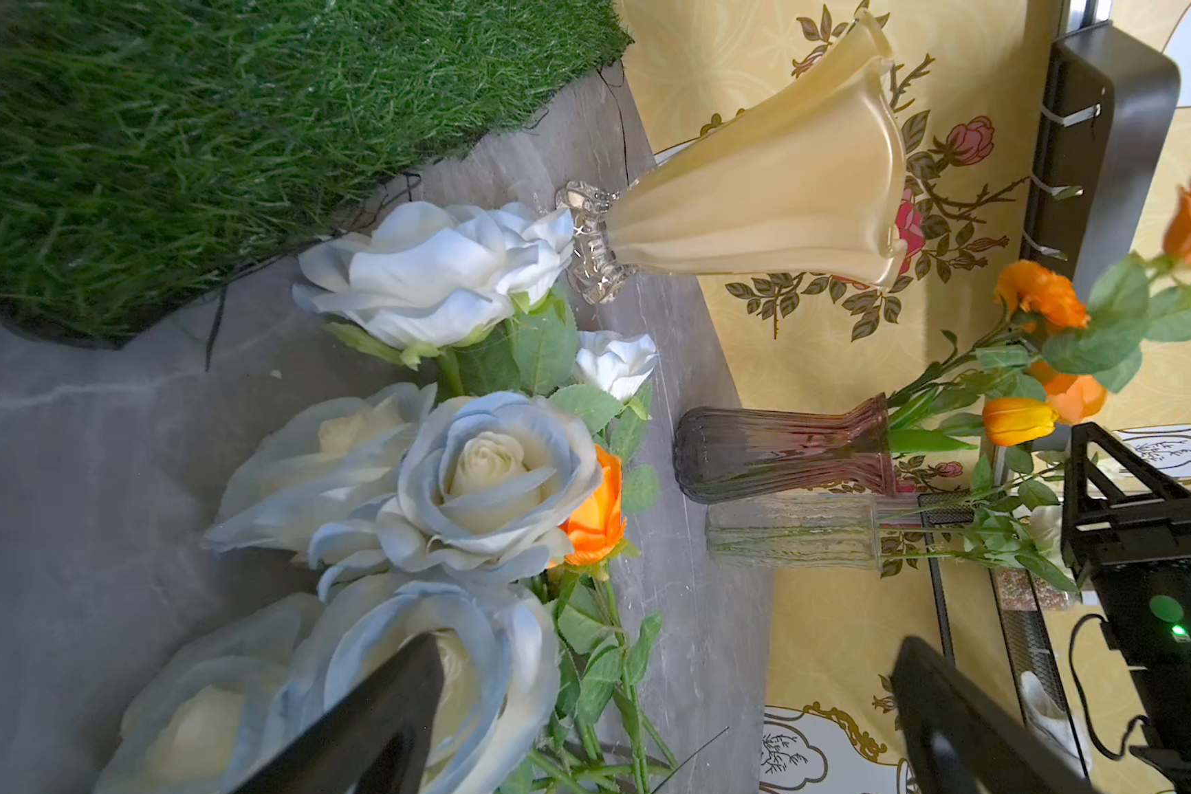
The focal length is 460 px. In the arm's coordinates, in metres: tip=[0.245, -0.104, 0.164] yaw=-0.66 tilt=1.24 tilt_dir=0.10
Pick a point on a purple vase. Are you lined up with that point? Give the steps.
Purple vase: at (746, 454)
Going straight down, the gripper lands at: (326, 615)
Error right in the picture ~ 0.380 m
Error up in the picture ~ 0.090 m
Picture right, in the arm's axes = (cos(yaw), sin(yaw)) = (cos(-0.66), sin(-0.66)) = (0.790, -0.613)
Picture up, in the arm's axes = (-sin(yaw), cos(yaw)) = (0.613, 0.790)
Move = error right * picture right + error up * picture up = 0.380 * (0.790, -0.613) + 0.090 * (0.613, 0.790) = (0.355, -0.162) m
Target = tip + move = (0.245, -0.104) + (0.355, -0.162) = (0.600, -0.266) m
Length of the move = sqrt(0.355**2 + (-0.162)**2) = 0.390 m
Lined up (within 0.02 m)? 0.390 >= 0.02, so no
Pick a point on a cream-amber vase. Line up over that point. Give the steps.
Cream-amber vase: at (778, 196)
Going straight down, the gripper lands at: (326, 615)
Error right in the picture ~ 0.154 m
Error up in the picture ~ 0.203 m
Picture right, in the arm's axes = (cos(yaw), sin(yaw)) = (cos(-0.66), sin(-0.66)) = (0.790, -0.613)
Picture up, in the arm's axes = (-sin(yaw), cos(yaw)) = (0.613, 0.790)
Move = error right * picture right + error up * picture up = 0.154 * (0.790, -0.613) + 0.203 * (0.613, 0.790) = (0.246, 0.066) m
Target = tip + move = (0.245, -0.104) + (0.246, 0.066) = (0.491, -0.038) m
Length of the move = sqrt(0.246**2 + 0.066**2) = 0.255 m
Lined up to begin with (within 0.02 m)? 0.255 >= 0.02, so no
